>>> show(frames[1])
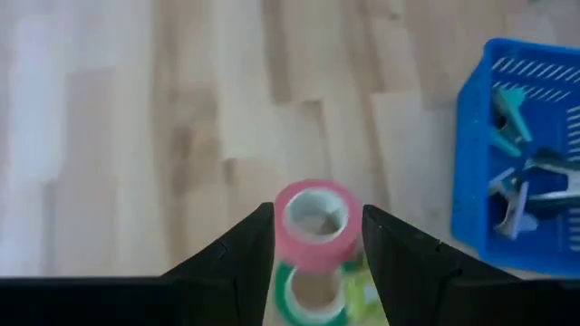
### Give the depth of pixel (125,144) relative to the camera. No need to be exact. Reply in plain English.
I'd say 27 cm.

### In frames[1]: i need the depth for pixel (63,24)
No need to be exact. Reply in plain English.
Pixel (63,24) sits about 30 cm away.

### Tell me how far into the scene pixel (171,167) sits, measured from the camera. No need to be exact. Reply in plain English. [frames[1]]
Its depth is about 26 cm.

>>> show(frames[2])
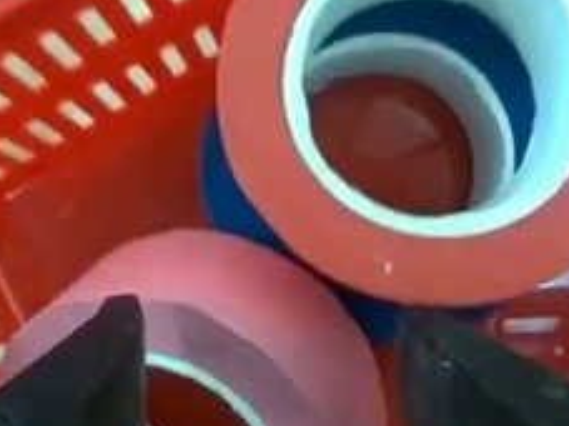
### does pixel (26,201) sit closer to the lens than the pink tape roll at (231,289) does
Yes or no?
no

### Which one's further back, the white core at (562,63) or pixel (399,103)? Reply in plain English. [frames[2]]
Pixel (399,103) is farther.

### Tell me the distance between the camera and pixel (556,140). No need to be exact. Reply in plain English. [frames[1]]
Approximately 26 cm.

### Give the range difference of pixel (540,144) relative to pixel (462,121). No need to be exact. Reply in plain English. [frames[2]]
That's about -3 cm.

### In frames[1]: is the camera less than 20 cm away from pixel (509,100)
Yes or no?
no

